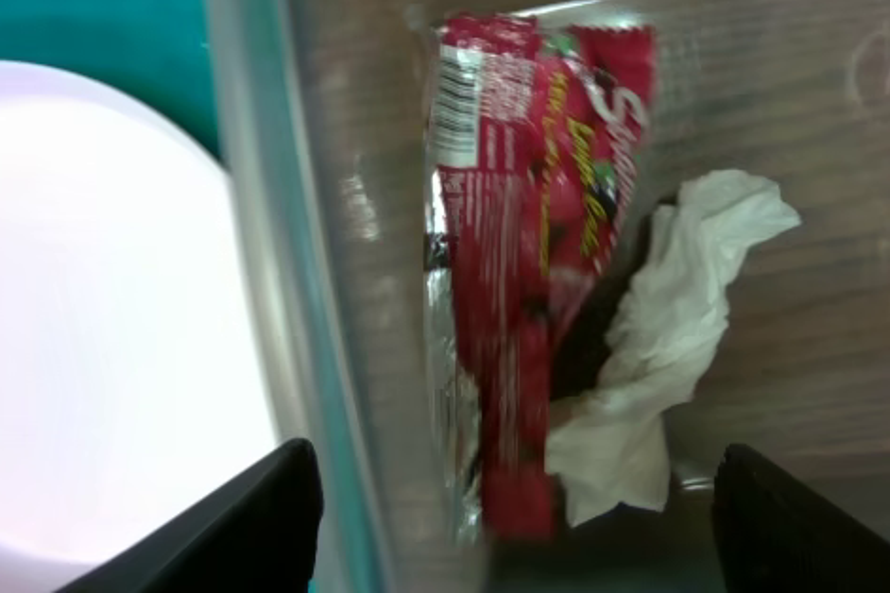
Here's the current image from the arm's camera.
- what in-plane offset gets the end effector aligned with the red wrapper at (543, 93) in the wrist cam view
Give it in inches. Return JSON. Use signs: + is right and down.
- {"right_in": 0.3, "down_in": -1.6}
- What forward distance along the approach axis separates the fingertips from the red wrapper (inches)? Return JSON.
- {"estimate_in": 3.8}
